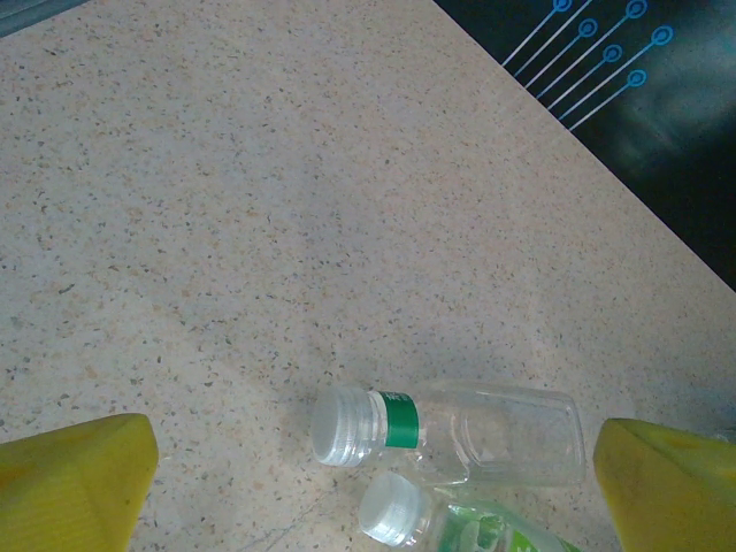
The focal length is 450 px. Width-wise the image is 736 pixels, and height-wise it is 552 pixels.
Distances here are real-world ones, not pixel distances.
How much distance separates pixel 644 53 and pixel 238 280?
455 millimetres

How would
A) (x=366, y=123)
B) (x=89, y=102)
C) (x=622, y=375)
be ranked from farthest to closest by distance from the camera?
1. (x=622, y=375)
2. (x=366, y=123)
3. (x=89, y=102)

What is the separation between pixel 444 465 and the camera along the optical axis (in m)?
0.24

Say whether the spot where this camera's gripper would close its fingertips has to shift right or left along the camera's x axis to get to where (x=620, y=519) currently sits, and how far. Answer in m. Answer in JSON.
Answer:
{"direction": "right", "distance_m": 0.047}

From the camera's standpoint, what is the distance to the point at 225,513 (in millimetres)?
223

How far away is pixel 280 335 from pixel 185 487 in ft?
0.30

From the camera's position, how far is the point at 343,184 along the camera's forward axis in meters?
0.34

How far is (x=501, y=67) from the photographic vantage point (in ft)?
1.67

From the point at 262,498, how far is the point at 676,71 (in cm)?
52.8

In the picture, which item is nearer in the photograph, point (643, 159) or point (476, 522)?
point (476, 522)

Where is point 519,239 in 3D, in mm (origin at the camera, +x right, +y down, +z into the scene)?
(139, -33, 409)

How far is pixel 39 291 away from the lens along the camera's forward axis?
221mm

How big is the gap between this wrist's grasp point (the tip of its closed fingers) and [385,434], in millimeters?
143

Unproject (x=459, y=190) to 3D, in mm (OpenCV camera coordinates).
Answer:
(81, -75, 396)

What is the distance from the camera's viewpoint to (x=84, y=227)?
0.791 ft

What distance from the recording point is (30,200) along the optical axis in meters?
0.23

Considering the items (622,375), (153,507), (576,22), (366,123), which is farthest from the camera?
(576,22)

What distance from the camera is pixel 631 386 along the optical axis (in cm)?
40.7

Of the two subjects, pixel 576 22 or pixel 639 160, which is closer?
pixel 576 22

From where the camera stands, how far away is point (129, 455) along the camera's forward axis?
85mm

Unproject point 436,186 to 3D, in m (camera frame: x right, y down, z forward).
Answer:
(0.059, -0.076, 0.383)

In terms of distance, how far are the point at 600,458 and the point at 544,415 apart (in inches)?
7.50

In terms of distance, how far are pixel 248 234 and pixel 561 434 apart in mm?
229

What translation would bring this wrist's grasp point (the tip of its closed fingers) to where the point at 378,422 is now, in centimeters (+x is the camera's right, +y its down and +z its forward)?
(0.4, 4.1, 13.5)

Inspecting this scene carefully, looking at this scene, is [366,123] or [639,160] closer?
[366,123]

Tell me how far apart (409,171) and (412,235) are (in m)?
0.06

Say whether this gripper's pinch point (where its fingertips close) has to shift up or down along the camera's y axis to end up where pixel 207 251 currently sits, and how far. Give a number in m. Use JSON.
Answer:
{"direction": "up", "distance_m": 0.049}
